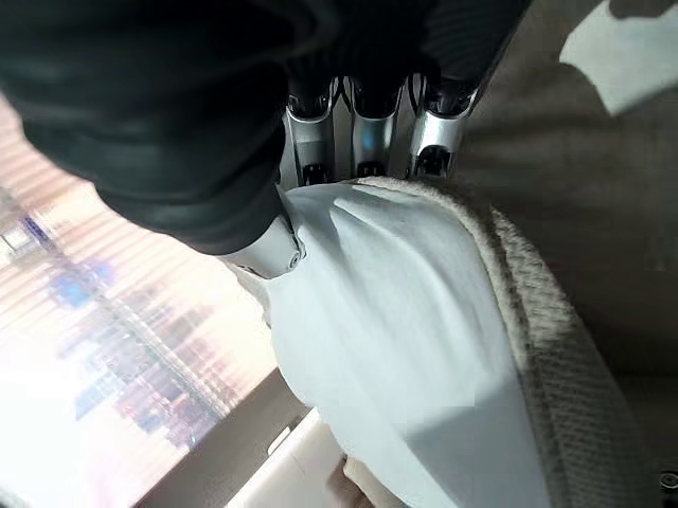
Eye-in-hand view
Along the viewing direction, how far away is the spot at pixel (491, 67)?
About 9.2 cm.

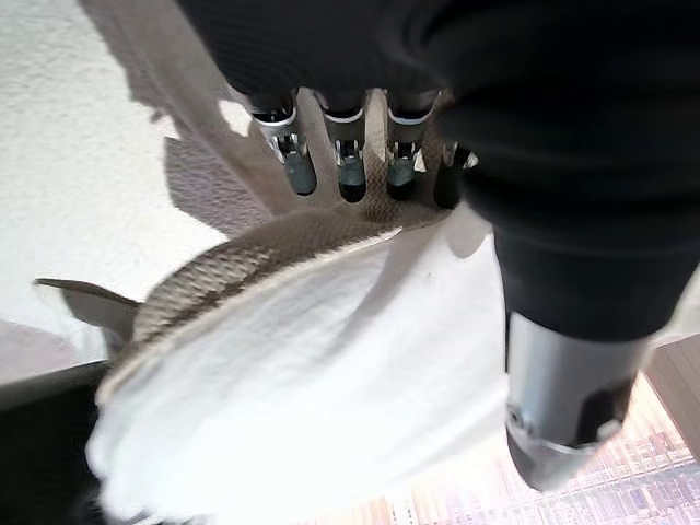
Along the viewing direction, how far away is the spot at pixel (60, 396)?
About 14.0 cm.

